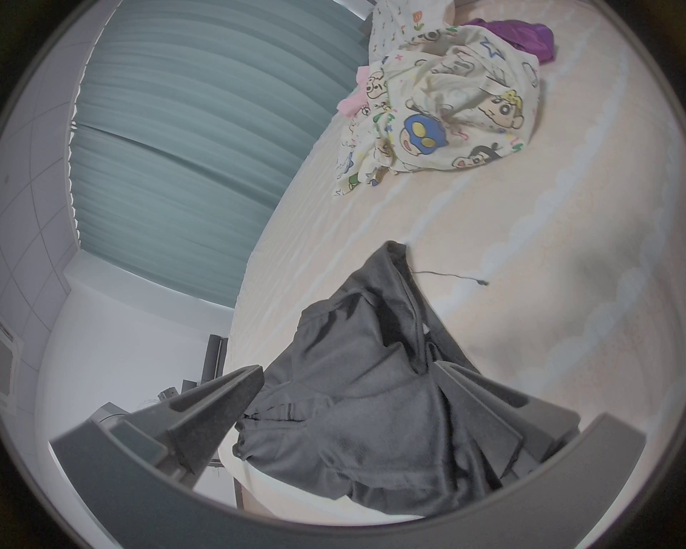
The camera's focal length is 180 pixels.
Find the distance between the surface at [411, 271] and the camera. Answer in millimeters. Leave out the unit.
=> 167
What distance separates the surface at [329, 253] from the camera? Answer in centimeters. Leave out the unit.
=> 30.8
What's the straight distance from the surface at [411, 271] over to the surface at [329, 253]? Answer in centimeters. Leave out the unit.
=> 16.8
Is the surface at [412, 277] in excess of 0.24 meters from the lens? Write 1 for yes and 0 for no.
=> 0
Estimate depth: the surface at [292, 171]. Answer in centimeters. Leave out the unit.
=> 133.9
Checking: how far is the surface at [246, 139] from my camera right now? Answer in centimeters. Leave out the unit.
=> 109.1
